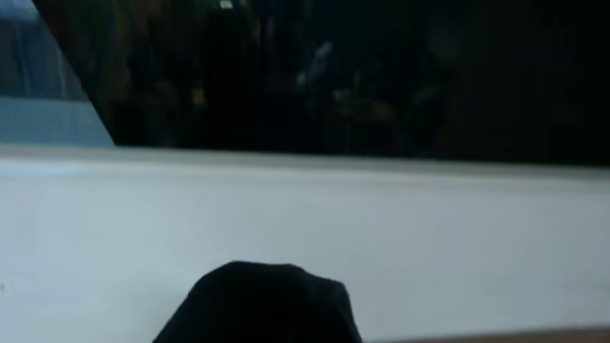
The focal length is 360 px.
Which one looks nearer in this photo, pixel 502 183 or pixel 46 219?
pixel 46 219

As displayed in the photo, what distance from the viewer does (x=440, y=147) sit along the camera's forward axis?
676 millimetres

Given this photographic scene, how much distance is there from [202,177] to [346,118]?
0.856ft

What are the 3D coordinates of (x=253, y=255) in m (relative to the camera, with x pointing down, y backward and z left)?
(0.141, -0.598, 0.085)

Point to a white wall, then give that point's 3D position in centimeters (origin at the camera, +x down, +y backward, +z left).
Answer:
[295,241], at (11.7, -60.4, 1.7)

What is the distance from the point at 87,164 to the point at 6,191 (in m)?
0.114

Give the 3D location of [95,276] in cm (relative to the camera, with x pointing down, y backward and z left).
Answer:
(16.5, -55.2, 32.9)

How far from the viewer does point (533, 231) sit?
2.330 feet

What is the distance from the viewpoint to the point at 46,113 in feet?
1.718

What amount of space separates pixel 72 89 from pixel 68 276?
287 mm

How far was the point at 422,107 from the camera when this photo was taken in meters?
0.642

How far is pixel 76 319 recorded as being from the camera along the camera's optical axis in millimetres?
574

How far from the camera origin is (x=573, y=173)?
0.711m

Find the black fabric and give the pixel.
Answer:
[256, 324]

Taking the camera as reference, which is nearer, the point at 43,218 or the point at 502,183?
the point at 43,218

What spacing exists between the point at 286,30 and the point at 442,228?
1.434ft

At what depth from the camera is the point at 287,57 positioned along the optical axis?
1.870 feet

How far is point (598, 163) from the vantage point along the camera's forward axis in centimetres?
76.3
